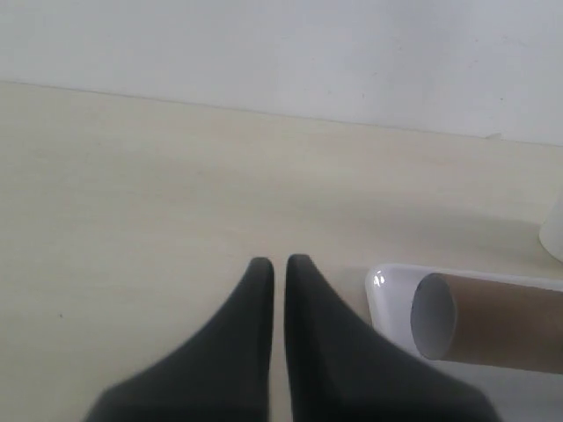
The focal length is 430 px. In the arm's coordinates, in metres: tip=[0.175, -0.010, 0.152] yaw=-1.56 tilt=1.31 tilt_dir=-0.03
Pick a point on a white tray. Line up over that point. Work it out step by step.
White tray: at (524, 396)
Spot straight below the gripper: below the picture
Error right in the picture: about 0.197 m
Error up in the picture: about 0.088 m
Picture right, in the arm's axes = (cos(yaw), sin(yaw)) = (cos(-1.56), sin(-1.56)) = (0.011, -1.000)
Picture up, in the arm's axes = (-sin(yaw), cos(yaw)) = (1.000, 0.011)
Move = error right * picture right + error up * picture up = 0.197 * (0.011, -1.000) + 0.088 * (1.000, 0.011) = (0.090, -0.196) m
New position = tip + move = (0.175, -0.010) + (0.090, -0.196) = (0.265, -0.206) m
Length of the move = sqrt(0.090^2 + (-0.196)^2) = 0.216 m
Already lined up (within 0.02 m)? 0.216 >= 0.02, so no
